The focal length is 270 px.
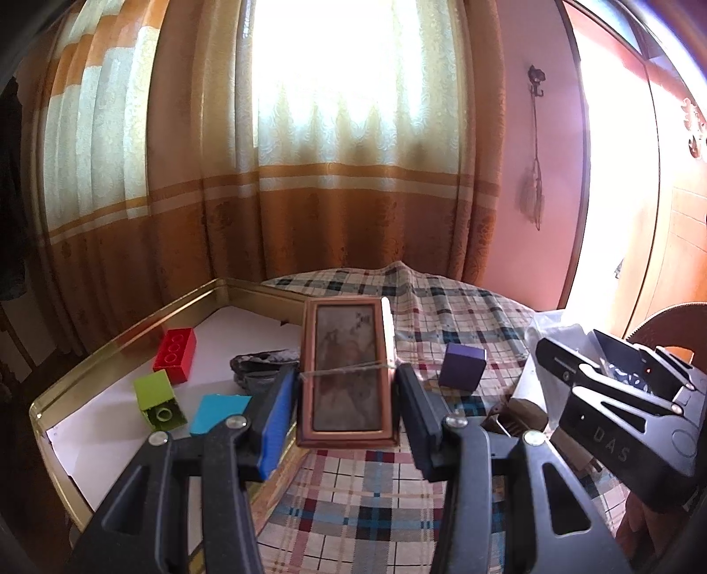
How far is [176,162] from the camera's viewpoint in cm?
52.9

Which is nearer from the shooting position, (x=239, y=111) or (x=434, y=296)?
(x=434, y=296)

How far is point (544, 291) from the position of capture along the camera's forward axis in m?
0.84

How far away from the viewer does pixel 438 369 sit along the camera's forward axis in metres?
0.25

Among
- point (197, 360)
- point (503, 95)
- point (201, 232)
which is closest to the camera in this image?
point (197, 360)

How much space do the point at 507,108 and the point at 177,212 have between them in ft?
3.34

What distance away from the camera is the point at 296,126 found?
57.8 centimetres

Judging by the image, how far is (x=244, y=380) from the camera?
190 millimetres

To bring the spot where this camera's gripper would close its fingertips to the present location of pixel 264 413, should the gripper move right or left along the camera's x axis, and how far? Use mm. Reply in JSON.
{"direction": "left", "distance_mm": 27}

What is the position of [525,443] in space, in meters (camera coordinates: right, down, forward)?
(0.055, 0.043, 0.061)

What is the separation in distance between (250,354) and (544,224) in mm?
972

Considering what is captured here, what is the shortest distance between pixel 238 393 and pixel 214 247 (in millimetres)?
609

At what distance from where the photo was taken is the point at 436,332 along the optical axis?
31.0 cm

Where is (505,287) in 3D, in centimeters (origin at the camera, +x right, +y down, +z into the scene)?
(56.4, -5.3, 83.7)

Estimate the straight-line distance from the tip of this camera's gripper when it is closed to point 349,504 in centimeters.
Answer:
9.5

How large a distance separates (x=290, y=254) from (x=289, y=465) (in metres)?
0.63

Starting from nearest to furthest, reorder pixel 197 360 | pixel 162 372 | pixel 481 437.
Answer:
pixel 481 437
pixel 162 372
pixel 197 360

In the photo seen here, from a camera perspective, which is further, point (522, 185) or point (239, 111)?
point (522, 185)

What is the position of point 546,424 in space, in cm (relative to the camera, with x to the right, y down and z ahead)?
(16.5, 10.0, 15.9)

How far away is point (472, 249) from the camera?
631mm

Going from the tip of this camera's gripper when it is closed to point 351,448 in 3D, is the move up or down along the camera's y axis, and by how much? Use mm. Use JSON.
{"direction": "down", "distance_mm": 23}

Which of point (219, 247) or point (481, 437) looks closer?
point (481, 437)

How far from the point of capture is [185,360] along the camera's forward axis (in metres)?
0.21

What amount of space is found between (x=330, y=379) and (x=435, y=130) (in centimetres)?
70.4

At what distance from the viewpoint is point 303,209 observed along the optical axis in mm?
662

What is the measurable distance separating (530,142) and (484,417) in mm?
879

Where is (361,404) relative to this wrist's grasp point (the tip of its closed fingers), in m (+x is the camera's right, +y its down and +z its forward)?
(0.007, 0.006, -0.028)
